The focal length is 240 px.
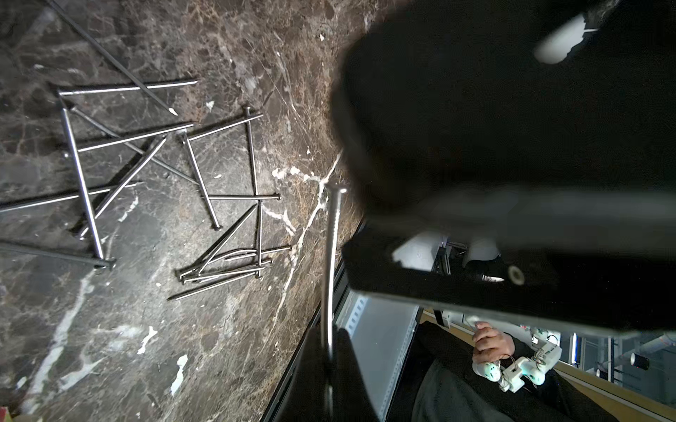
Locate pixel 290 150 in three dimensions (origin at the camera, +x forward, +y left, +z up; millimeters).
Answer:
(248, 43, 53)

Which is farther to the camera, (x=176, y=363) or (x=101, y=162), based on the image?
(x=176, y=363)

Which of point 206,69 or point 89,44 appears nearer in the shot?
point 89,44

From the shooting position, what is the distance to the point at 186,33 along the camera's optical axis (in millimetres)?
160

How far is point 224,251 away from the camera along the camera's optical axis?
0.683ft

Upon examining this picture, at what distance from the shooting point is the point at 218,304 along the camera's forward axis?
21.1 cm

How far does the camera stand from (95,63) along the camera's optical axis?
0.130 meters

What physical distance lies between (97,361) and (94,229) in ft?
0.272

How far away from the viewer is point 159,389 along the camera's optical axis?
0.604ft

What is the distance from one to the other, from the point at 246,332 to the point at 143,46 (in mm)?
234

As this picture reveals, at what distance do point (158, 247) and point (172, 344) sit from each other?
7.7 centimetres

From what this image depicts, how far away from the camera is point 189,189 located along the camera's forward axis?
17.8 centimetres

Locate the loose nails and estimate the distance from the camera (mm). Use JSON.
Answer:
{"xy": [235, 231], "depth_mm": 213}

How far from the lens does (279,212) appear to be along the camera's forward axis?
0.249 m

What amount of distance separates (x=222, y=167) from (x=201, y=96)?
51mm

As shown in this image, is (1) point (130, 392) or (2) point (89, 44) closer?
(2) point (89, 44)

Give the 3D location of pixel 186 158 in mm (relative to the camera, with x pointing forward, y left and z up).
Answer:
(173, 106, 32)

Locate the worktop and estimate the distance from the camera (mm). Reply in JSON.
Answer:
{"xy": [110, 346], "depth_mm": 155}

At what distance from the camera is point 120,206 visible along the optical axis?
0.148m
